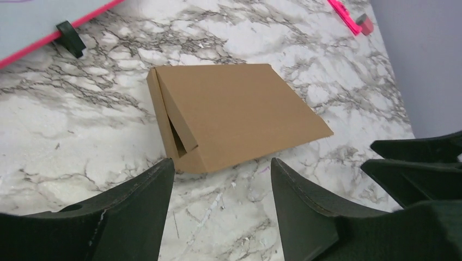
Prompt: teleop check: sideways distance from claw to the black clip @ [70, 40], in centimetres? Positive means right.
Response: -16.7

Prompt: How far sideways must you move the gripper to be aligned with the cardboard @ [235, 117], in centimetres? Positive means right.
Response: 1.0

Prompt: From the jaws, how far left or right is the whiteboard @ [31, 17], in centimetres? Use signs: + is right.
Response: -18.7

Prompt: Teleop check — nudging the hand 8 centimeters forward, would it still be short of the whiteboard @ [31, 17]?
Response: yes

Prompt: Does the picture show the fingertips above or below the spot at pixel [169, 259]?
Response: above

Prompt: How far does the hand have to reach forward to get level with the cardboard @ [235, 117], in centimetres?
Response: 11.0

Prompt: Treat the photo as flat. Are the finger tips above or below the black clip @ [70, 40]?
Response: below

